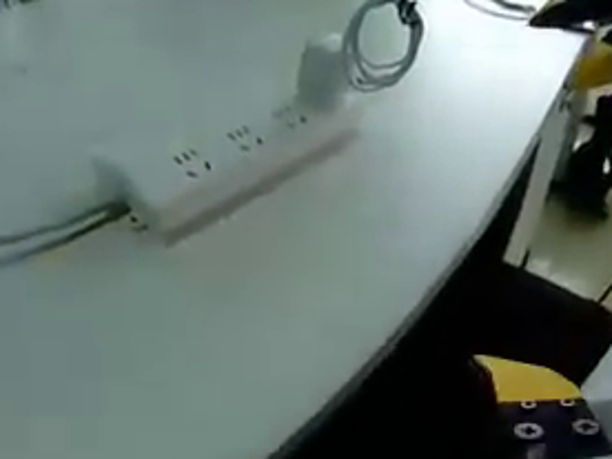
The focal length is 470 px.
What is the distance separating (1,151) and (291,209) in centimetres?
26.8

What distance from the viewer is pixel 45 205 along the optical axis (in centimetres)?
29.5

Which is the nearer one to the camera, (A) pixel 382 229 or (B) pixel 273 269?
(B) pixel 273 269

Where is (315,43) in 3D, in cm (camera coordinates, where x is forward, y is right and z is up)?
(33.6, 1.1, 13.9)

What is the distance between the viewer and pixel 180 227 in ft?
0.933

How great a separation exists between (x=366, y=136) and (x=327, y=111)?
0.044m

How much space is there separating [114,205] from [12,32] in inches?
26.56

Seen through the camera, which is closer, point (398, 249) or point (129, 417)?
point (129, 417)

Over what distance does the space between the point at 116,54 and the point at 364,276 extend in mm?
478

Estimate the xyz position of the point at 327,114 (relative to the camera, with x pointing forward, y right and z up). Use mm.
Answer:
(353, 18, 87)

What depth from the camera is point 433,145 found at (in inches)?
14.60

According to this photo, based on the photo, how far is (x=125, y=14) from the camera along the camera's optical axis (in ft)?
2.427

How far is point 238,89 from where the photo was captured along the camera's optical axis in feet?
1.490

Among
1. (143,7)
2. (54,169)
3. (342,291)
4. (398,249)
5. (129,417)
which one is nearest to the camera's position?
(129,417)

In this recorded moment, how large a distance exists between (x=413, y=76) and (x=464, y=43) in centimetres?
17.7

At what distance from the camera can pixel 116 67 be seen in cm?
50.9

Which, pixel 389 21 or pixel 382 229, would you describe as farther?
pixel 389 21

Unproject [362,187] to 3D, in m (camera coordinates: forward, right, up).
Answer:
(0.324, 0.039, 0.028)

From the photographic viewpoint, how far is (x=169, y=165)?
0.944 feet

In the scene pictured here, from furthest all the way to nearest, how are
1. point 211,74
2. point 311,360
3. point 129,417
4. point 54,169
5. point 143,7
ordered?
point 143,7, point 211,74, point 54,169, point 311,360, point 129,417

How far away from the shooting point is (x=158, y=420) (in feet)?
0.603

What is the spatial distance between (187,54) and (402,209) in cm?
37.9

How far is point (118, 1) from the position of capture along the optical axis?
0.837m
